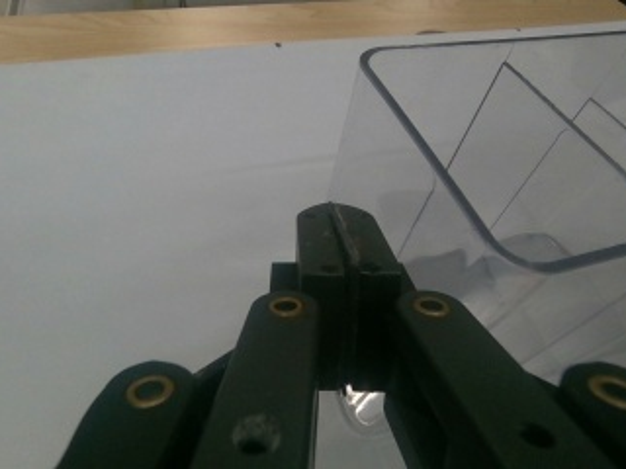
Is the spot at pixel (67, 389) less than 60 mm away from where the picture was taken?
No.
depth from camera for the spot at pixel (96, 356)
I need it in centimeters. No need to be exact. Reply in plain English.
The spot at pixel (96, 356) sits 14 cm from the camera.
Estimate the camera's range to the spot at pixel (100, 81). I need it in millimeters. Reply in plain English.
The spot at pixel (100, 81) sits 238 mm from the camera.
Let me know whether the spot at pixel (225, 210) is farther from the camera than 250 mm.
No.
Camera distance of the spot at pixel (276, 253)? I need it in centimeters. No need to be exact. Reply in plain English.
The range from the camera to the spot at pixel (276, 253) is 18 cm.
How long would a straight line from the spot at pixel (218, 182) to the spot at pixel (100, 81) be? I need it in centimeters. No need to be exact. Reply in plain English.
The spot at pixel (100, 81) lies at a distance from the spot at pixel (218, 182) of about 11 cm.
